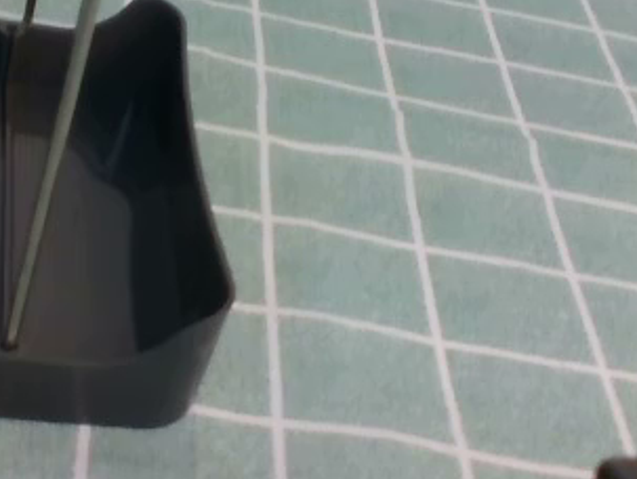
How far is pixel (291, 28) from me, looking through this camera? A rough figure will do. 46 centimetres
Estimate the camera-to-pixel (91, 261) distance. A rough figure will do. 35 centimetres
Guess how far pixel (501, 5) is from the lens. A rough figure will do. 52 centimetres
